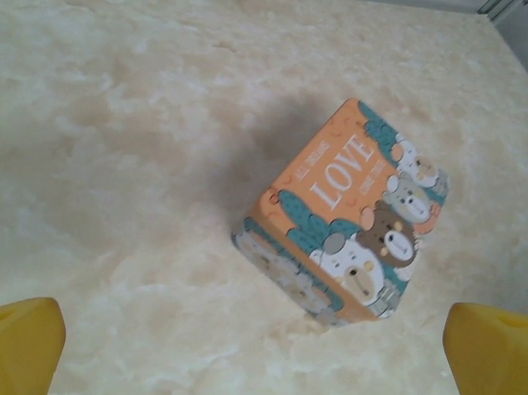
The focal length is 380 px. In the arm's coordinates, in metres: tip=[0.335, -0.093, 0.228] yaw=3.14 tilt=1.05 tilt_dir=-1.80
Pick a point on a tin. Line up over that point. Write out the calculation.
Tin: at (345, 212)
Spot straight below the gripper: (138, 380)
Offset right in the picture: about 0.131 m
Offset up in the picture: about 0.117 m
Picture right, in the arm's axes = (cos(yaw), sin(yaw)) = (cos(3.14), sin(3.14)) = (-1.000, 0.002)
Picture up, in the arm's axes = (-sin(yaw), cos(yaw)) = (-0.002, -1.000)
Move = offset right * picture right + offset up * picture up = 0.131 * (-1.000, 0.002) + 0.117 * (-0.002, -1.000) = (-0.131, -0.117) m
New position = tip + move = (0.335, -0.093) + (-0.131, -0.117) = (0.204, -0.210) m
Length of the move = sqrt((-0.131)^2 + (-0.117)^2) = 0.176 m
Lined up before the move (within 0.02 m)? 0.176 >= 0.02, so no
